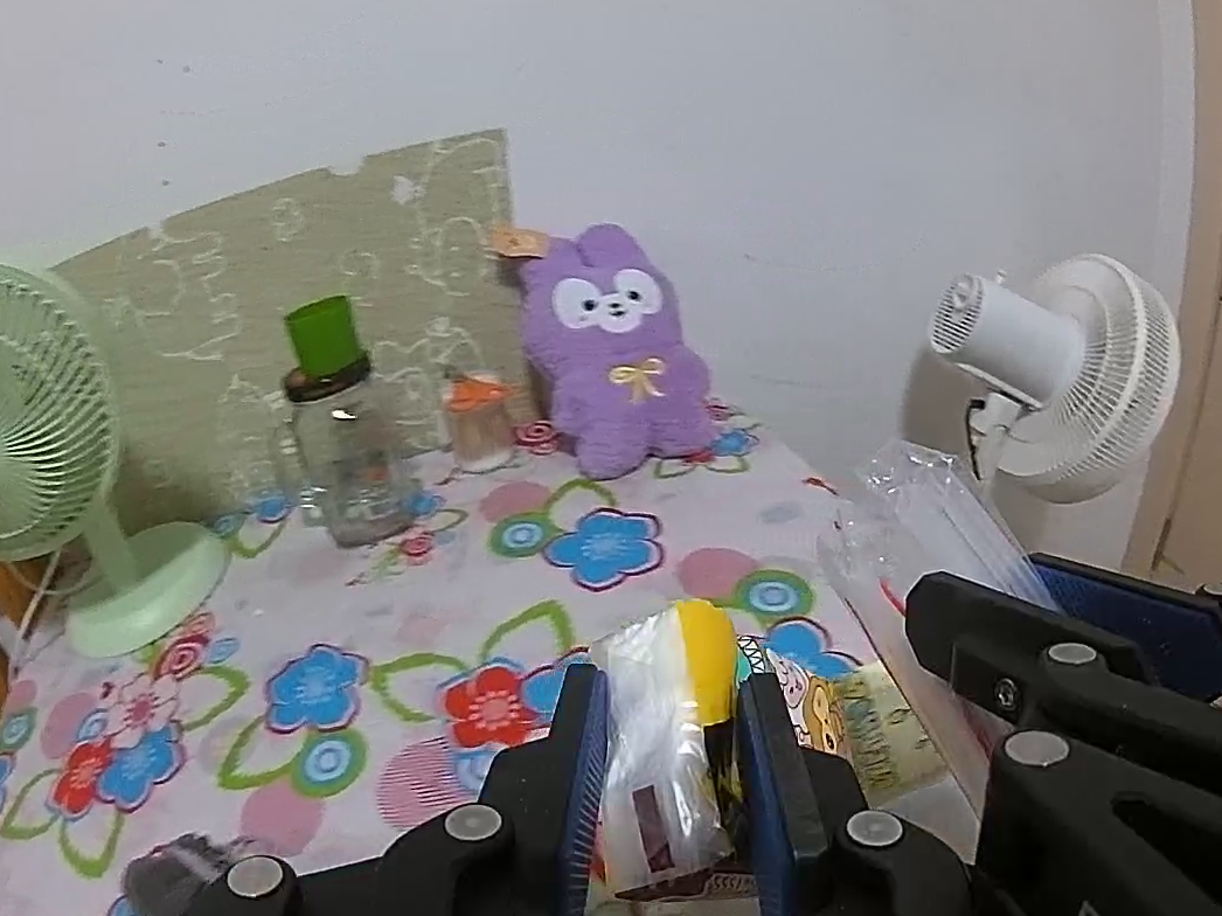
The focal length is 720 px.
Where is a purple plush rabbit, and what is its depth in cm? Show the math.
Location: (602, 331)
Edges: (544, 376), (680, 325)
Apparent size = √((680 − 544)² + (376 − 325)²) = 145 px
Actual size ≈ 12.1 cm
Depth = focal length × actual size ÷ apparent size = 720 × 12.1 ÷ 145 = 60.1 cm
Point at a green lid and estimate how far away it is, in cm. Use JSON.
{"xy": [323, 331], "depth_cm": 45.9}
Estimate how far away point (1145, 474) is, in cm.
113.3
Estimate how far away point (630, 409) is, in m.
0.565
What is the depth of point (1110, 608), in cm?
11.3
